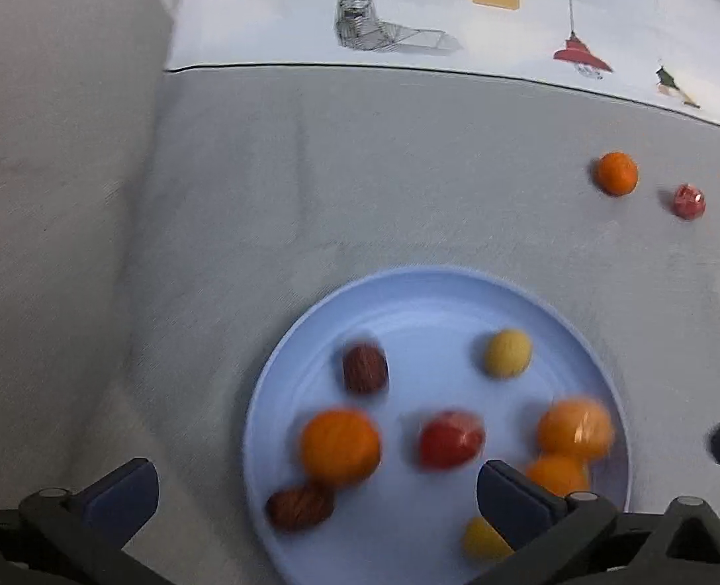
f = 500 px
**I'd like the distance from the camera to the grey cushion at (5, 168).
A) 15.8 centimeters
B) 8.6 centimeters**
A

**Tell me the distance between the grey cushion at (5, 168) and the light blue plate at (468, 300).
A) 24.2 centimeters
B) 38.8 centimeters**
A

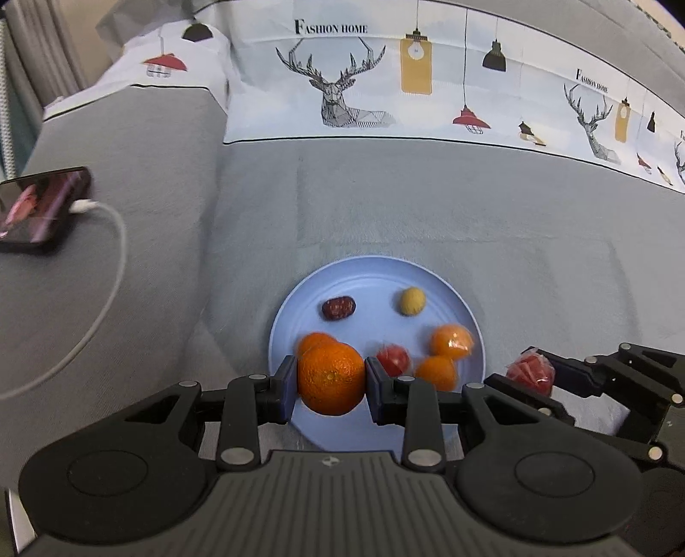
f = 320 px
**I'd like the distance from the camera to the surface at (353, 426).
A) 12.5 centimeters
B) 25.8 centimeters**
B

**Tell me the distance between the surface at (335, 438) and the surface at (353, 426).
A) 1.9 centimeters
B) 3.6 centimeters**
A

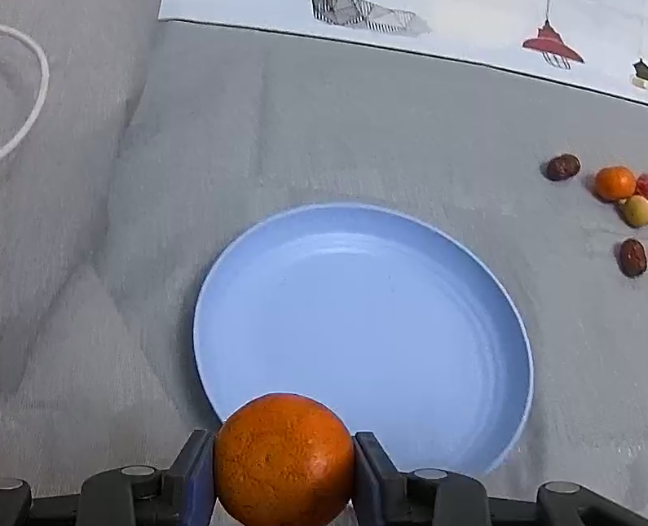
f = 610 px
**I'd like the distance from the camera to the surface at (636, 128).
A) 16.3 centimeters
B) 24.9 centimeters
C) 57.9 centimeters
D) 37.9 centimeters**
C

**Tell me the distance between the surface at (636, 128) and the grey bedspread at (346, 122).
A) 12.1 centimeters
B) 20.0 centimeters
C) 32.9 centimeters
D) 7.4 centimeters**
C

